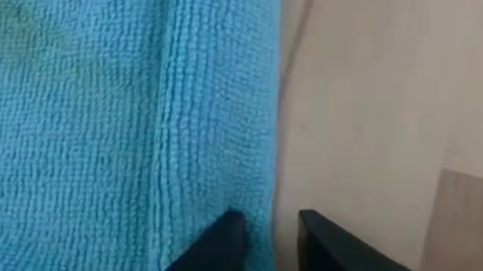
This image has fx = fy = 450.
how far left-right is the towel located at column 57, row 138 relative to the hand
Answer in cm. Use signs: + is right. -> -5.4
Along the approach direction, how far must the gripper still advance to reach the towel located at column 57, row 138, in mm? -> 14
